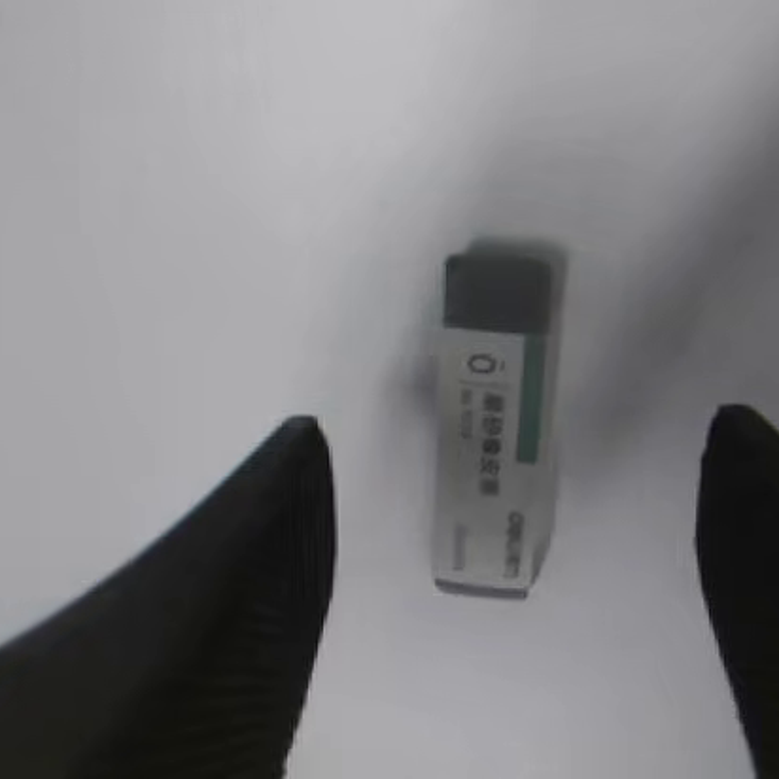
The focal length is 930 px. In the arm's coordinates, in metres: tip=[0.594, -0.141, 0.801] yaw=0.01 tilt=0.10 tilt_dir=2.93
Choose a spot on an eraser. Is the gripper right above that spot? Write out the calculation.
Eraser: at (492, 439)
Where the gripper would land: (526, 428)
Offset right in the picture ~ -0.005 m
Offset up in the picture ~ -0.002 m
Picture right, in the arm's axes = (cos(yaw), sin(yaw)) = (cos(0.01), sin(0.01)) = (1.000, 0.010)
Picture up, in the arm's axes = (-sin(yaw), cos(yaw)) = (-0.010, 1.000)
Move = offset right * picture right + offset up * picture up = -0.005 * (1.000, 0.010) + (-0.002) * (-0.010, 1.000) = (-0.005, -0.002) m
Target = tip + move = (0.594, -0.141) + (-0.005, -0.002) = (0.589, -0.143) m
Length of the move = sqrt((-0.005)**2 + (-0.002)**2) = 0.005 m
Lined up (within 0.02 m)? 0.005 < 0.02, so yes
